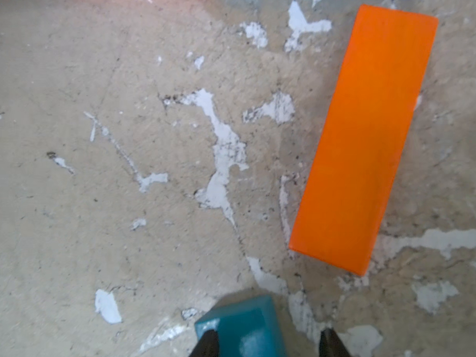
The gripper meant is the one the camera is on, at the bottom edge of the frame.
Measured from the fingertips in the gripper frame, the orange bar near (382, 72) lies 41 millimeters to the right, 83 millimeters up and 41 millimeters forward.
